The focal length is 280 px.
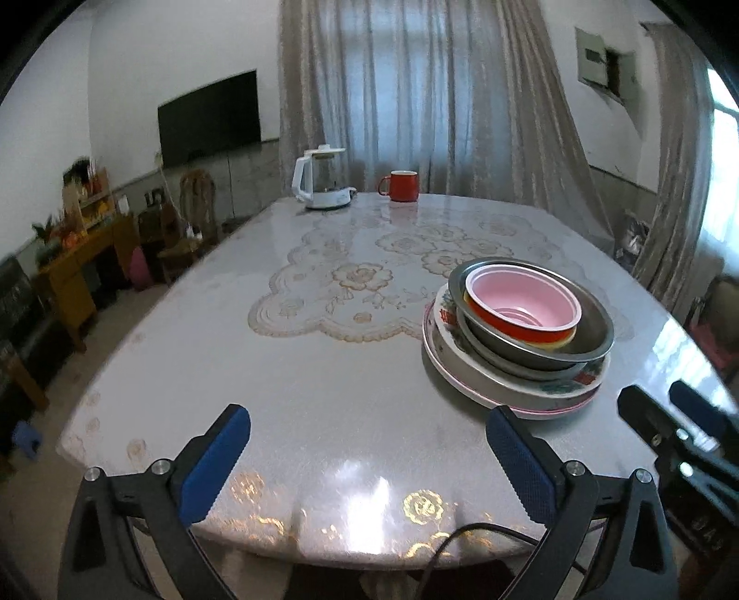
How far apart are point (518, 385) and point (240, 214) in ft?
7.821

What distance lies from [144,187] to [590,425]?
123.16 inches

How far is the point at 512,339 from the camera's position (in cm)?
19.2

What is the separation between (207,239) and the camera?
1.931m

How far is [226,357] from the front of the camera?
0.934 feet

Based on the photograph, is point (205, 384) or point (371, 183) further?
point (371, 183)

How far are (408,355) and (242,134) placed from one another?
2.203 m

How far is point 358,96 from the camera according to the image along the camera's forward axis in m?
1.438

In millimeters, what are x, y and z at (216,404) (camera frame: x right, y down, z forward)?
(-143, 78, 234)

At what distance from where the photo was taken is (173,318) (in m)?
0.348

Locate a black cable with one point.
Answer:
[479,527]

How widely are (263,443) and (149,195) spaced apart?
285.6 cm

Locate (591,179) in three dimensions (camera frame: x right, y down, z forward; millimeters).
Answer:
(1580, -1006, 1346)

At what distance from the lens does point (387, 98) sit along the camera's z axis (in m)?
1.433

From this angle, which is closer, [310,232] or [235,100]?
[310,232]

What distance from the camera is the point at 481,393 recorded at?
0.209m

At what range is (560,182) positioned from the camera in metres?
1.427

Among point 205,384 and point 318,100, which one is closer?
point 205,384
